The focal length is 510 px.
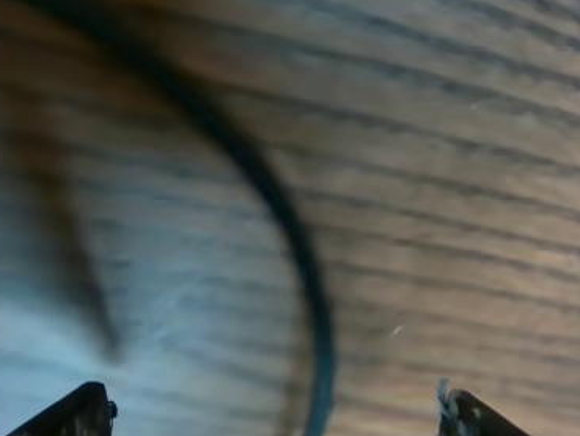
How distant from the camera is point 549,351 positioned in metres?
0.127

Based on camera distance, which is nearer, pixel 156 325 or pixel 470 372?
pixel 156 325

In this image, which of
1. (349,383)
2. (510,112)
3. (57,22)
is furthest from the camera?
(349,383)

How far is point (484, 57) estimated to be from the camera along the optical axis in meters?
0.089

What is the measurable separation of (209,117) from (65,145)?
24mm

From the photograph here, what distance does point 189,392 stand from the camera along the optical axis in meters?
0.111

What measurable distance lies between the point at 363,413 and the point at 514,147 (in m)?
0.071

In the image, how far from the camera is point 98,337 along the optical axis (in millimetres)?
100

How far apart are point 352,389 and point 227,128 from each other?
2.76 inches

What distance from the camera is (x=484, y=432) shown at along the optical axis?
7.6 centimetres

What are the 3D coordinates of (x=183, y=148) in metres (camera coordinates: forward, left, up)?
(0.086, 0.018, 0.012)

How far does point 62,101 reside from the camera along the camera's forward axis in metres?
0.079

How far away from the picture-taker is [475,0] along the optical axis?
0.084 m

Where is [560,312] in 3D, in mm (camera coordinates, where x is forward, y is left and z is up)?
(122, -64, -23)

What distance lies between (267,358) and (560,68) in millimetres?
80

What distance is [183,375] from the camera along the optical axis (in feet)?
0.355

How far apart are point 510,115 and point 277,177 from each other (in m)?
0.044

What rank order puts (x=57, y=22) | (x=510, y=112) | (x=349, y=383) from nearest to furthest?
(x=57, y=22), (x=510, y=112), (x=349, y=383)

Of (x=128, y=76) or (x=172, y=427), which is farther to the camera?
(x=172, y=427)

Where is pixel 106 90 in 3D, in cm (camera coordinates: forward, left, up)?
(7.9, 2.9, 2.0)

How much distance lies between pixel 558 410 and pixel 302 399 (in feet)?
0.247

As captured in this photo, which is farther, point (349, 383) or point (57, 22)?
point (349, 383)

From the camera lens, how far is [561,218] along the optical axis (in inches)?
4.28
